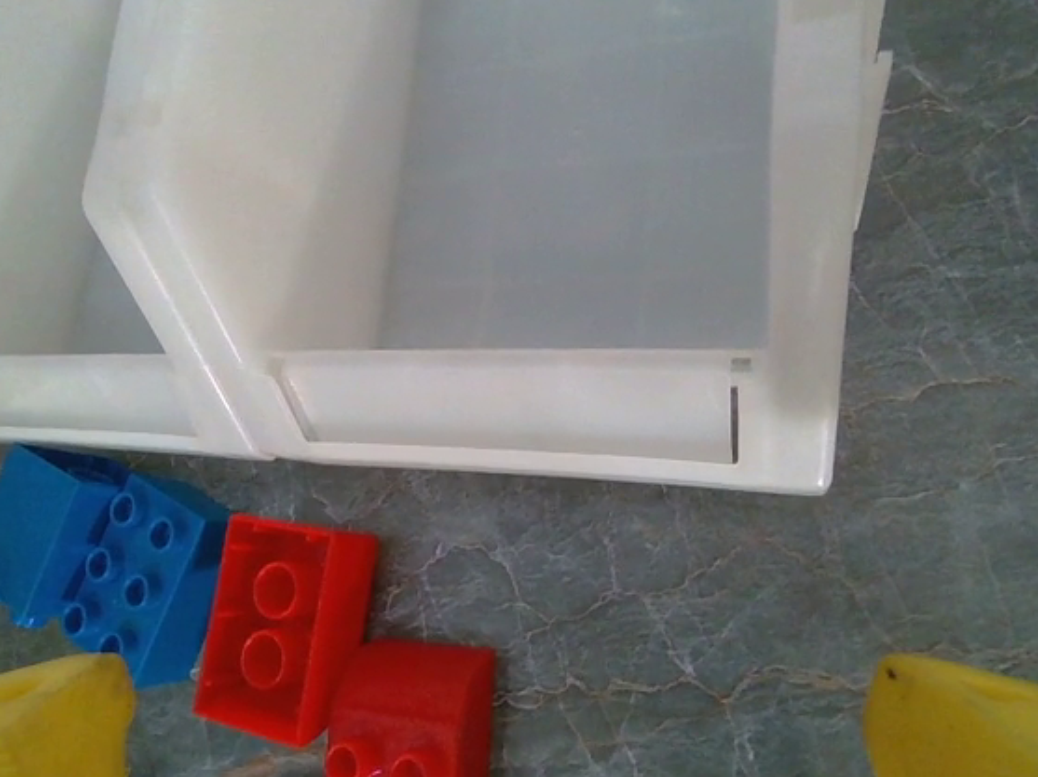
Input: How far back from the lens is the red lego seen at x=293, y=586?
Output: 17.1 cm
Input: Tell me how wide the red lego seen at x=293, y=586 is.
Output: 3.6 cm
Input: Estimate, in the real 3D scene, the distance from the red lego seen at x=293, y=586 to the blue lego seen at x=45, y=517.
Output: 7.6 cm
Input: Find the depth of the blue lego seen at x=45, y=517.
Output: 19.1 cm
